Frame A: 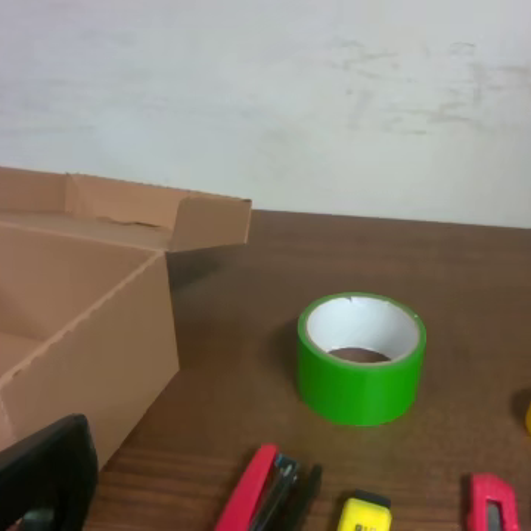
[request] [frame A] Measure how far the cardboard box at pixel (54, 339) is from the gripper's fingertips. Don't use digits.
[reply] eighteen centimetres
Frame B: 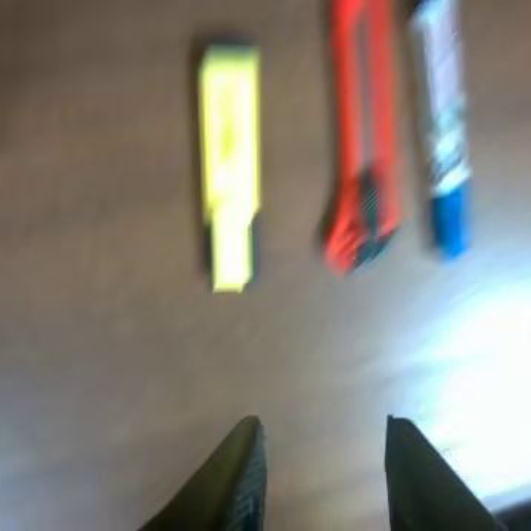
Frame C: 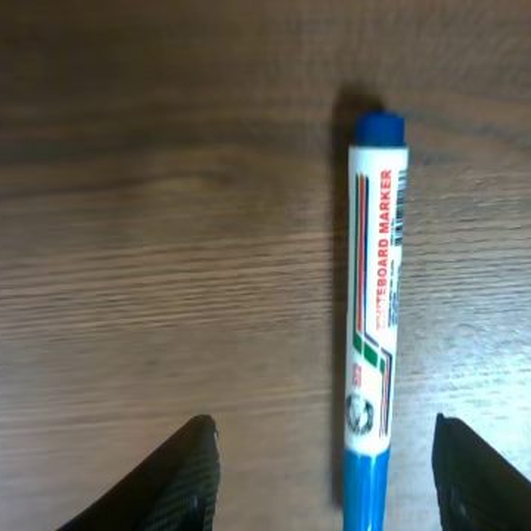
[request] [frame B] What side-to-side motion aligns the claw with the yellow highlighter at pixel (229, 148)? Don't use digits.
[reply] five centimetres to the left
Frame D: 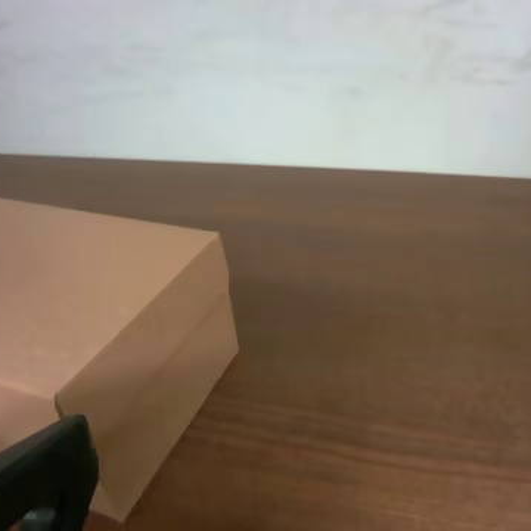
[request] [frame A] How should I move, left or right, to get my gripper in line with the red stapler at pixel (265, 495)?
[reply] left
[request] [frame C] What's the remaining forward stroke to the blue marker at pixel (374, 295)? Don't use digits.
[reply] five centimetres
